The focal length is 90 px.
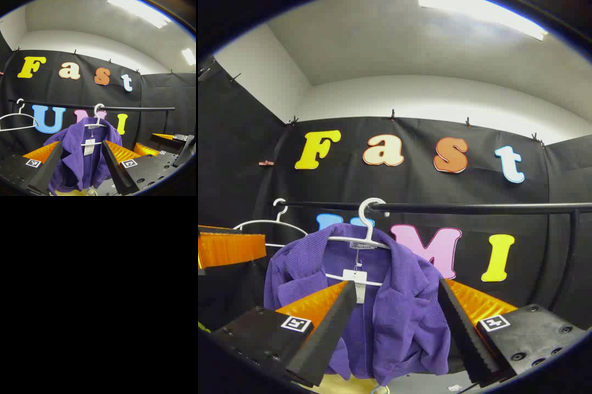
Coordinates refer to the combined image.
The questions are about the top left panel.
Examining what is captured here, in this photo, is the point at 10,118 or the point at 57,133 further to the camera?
the point at 10,118

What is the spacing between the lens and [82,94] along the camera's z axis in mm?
898

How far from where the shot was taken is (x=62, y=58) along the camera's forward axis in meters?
0.91

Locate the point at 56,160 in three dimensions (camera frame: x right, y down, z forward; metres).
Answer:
(-0.052, 0.099, 0.083)

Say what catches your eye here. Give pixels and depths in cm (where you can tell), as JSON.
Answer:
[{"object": "white hanger", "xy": [95, 110]}, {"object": "hamper", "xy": [71, 194]}, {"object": "bare hanger", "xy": [14, 121]}, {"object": "purple jacket", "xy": [80, 154], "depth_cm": 24.8}, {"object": "black rail", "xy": [127, 108], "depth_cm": 34.5}]

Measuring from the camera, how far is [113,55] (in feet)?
4.75

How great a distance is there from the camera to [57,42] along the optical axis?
1.05 metres

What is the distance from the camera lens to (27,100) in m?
0.64

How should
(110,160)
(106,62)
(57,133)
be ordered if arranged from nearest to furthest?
(110,160)
(57,133)
(106,62)

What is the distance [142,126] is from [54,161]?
120.8cm

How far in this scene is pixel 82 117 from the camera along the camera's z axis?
815 mm

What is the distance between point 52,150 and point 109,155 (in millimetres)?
79

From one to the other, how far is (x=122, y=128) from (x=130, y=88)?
568mm

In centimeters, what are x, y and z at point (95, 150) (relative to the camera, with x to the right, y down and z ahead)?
(0.1, 26.4, 33.1)

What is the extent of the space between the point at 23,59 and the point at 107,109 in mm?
1145

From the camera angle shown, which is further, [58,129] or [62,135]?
[58,129]

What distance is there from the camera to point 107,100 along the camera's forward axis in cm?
98.2

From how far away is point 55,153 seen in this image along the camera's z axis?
0.09 m
